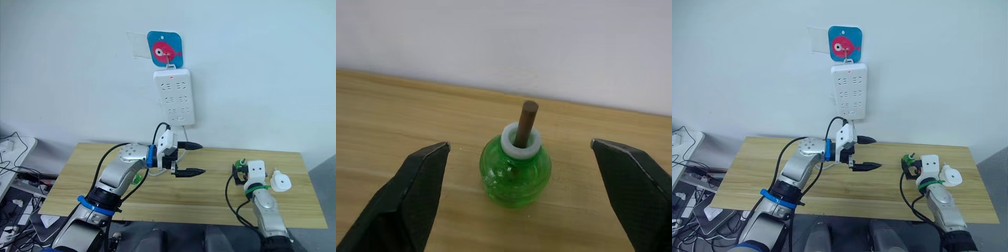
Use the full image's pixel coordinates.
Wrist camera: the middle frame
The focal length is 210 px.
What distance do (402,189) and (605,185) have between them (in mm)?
81

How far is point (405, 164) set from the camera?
7.2 centimetres

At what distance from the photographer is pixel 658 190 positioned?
6.1cm

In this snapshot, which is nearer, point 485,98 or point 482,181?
point 482,181

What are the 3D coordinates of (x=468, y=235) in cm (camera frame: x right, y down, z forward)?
(-1.9, 5.8, 10.8)

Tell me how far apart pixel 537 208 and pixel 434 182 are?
0.221 ft

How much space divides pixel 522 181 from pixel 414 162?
2.09 inches

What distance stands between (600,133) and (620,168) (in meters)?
0.090

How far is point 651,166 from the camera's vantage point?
6.9 cm

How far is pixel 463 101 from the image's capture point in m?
0.173

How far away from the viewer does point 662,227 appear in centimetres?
5.9

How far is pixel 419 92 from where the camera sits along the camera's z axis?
0.177 meters

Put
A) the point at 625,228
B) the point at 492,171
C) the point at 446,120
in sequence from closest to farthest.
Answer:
the point at 625,228 → the point at 492,171 → the point at 446,120

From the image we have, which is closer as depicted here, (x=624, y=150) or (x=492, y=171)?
(x=624, y=150)

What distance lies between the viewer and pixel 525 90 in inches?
7.97

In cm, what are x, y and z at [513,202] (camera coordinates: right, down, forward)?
(0.5, 4.2, 11.4)

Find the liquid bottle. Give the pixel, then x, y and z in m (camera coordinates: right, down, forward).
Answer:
[516, 170], at (0.006, 0.022, 0.101)

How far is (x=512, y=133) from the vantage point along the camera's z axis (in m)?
0.100
